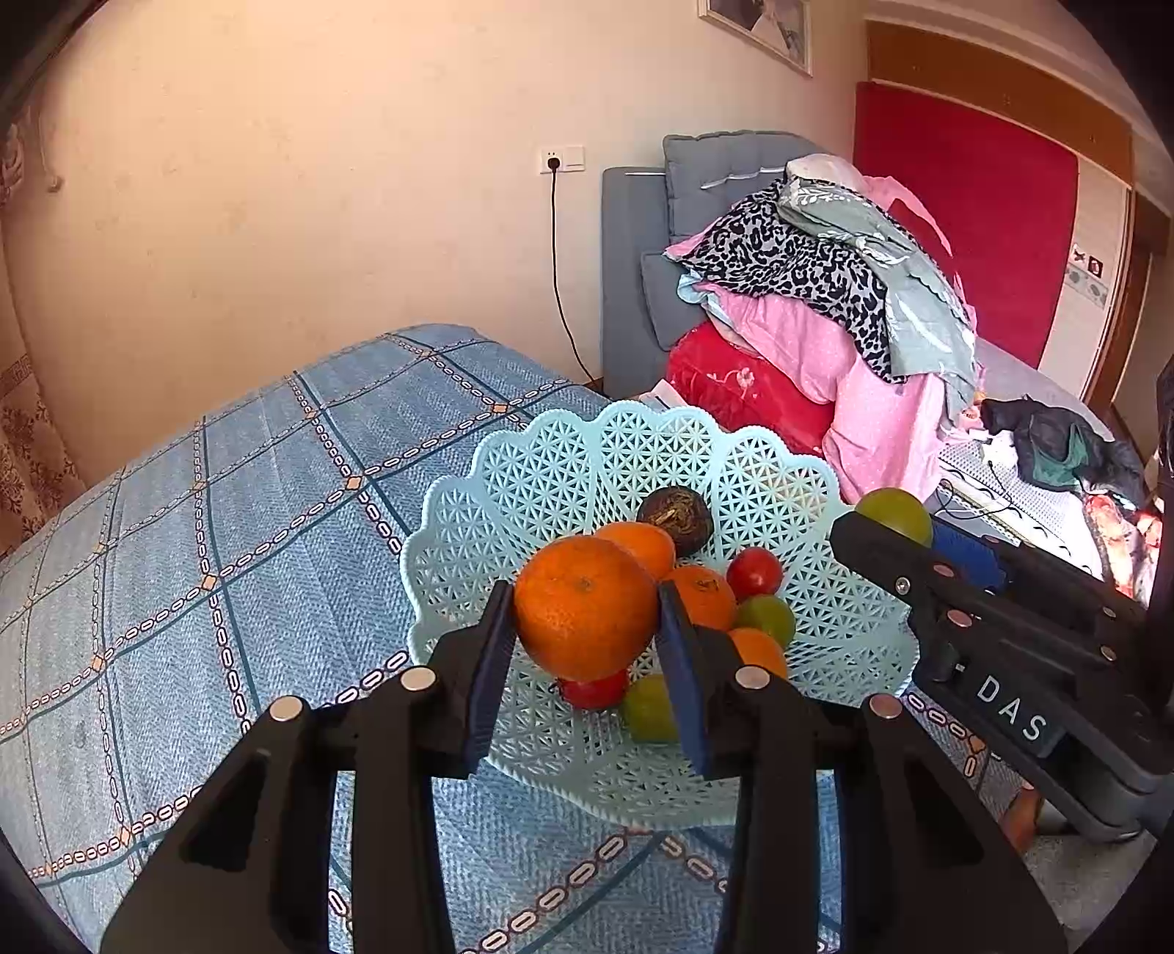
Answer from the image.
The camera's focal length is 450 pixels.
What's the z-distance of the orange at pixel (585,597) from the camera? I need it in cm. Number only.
10.6
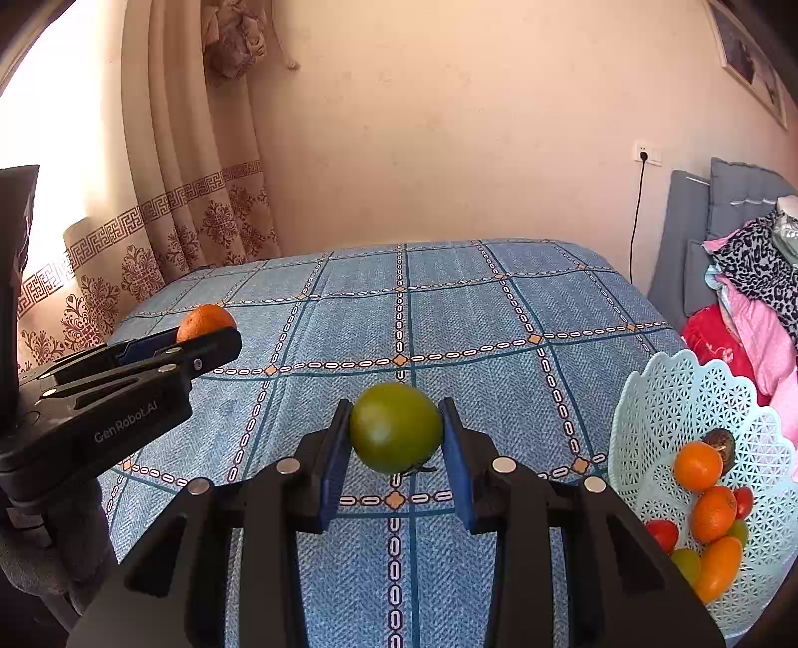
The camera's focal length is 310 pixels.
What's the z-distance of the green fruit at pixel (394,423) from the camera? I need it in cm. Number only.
10.1
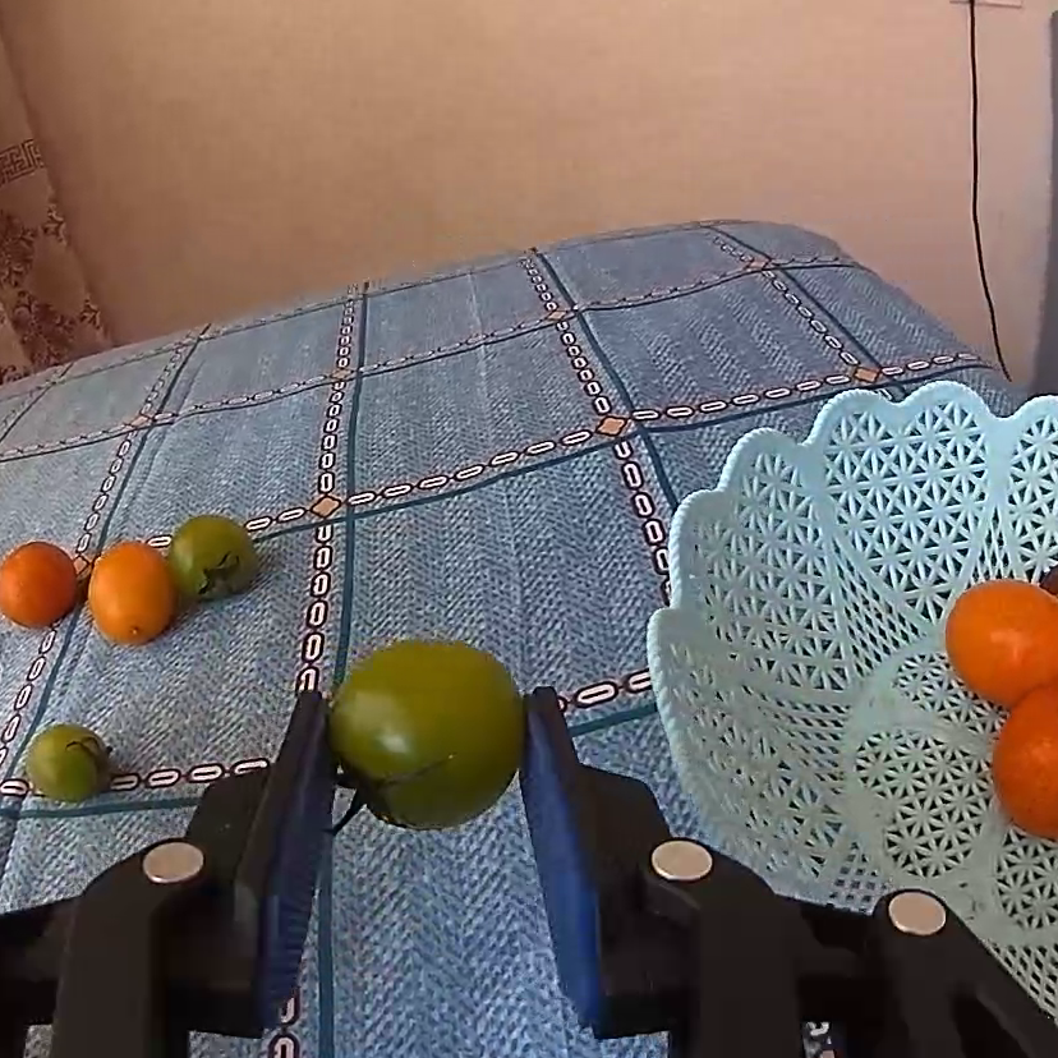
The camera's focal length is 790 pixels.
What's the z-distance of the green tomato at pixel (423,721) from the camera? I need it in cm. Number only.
10.7
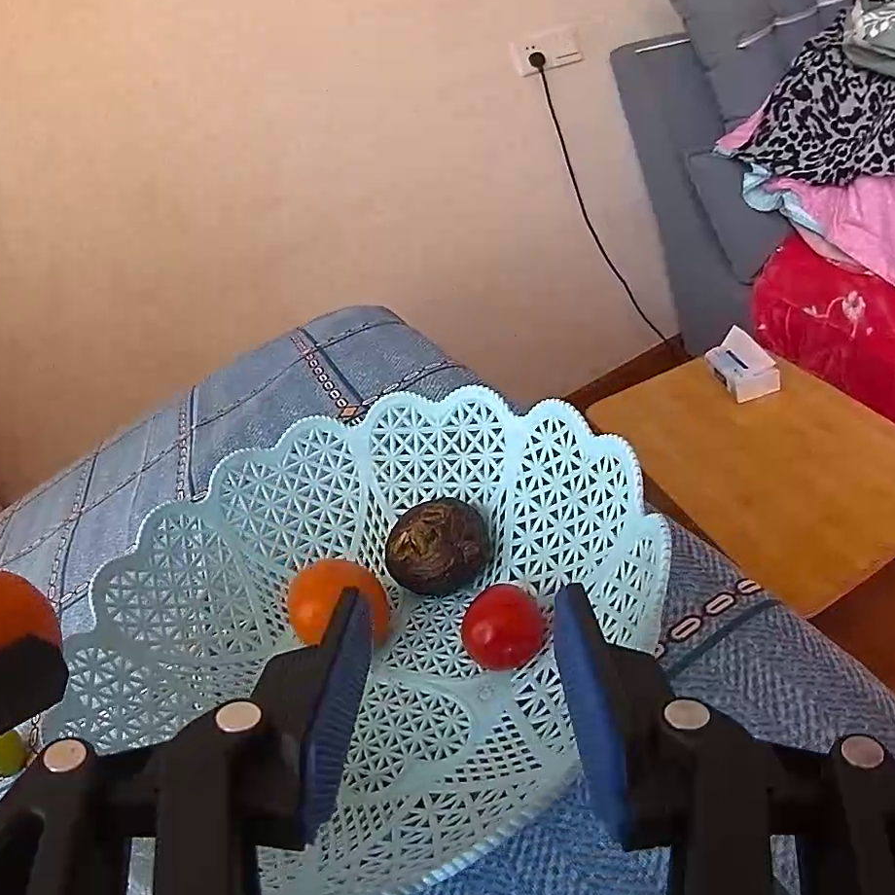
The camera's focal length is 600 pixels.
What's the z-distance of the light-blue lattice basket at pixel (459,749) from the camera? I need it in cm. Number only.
17.0
